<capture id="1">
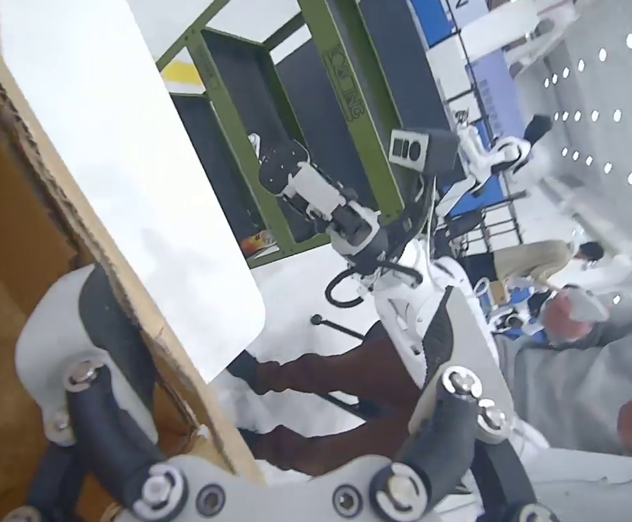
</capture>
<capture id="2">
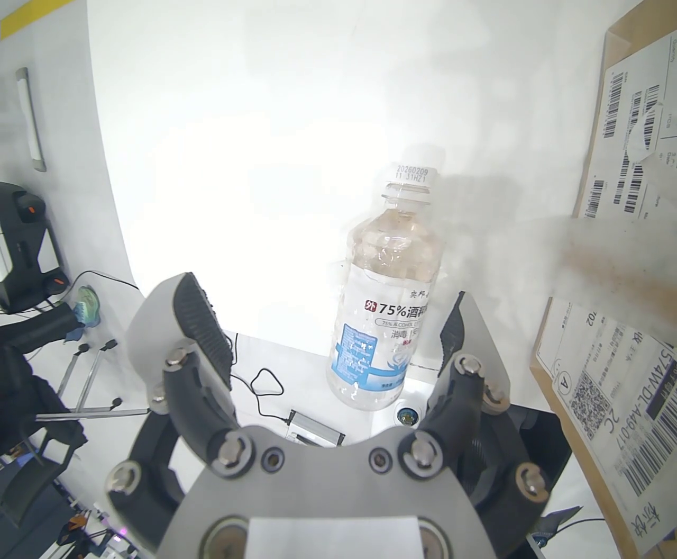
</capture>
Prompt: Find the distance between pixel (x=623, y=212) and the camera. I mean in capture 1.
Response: 4.810m

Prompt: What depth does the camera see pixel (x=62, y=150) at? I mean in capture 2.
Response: 1.098m

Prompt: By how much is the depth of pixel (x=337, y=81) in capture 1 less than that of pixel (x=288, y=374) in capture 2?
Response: 0.409m

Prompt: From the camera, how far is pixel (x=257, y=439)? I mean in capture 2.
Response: 0.061m

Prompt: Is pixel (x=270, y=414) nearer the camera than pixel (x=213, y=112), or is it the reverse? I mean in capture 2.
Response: pixel (x=213, y=112)

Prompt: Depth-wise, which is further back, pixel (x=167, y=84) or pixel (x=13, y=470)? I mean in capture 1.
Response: pixel (x=167, y=84)

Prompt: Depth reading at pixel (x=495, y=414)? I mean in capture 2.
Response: 0.077m

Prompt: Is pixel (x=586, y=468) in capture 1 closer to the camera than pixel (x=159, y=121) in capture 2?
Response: no

